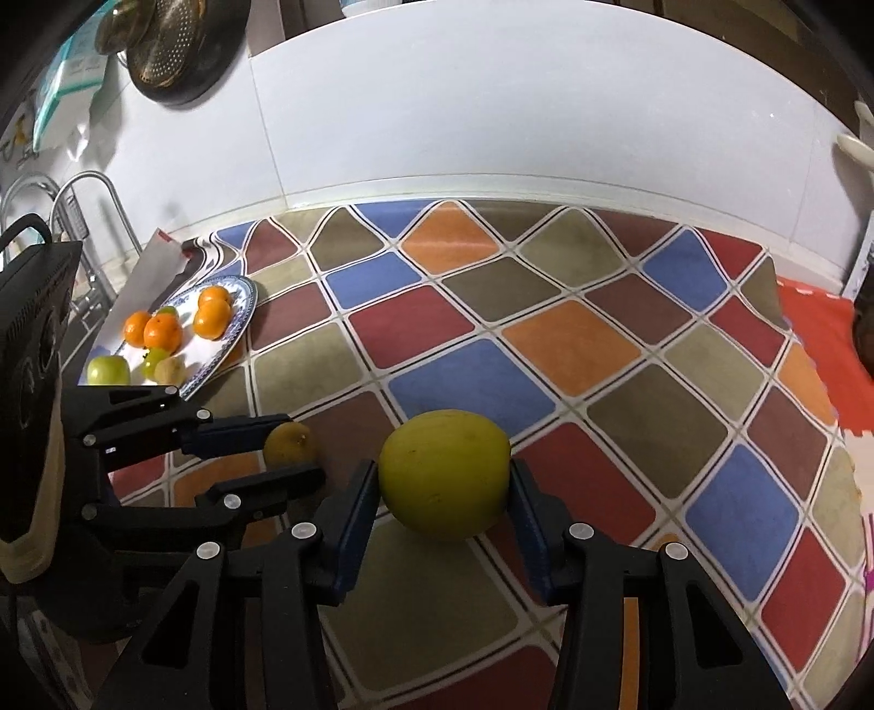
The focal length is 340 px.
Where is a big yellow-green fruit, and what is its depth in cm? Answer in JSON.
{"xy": [444, 464], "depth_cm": 10.1}
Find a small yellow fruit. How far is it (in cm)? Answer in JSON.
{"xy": [289, 444], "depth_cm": 14.1}
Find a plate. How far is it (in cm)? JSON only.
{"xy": [201, 356], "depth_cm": 22.7}
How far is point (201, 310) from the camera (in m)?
0.227
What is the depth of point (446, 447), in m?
0.104
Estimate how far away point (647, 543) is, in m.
0.113
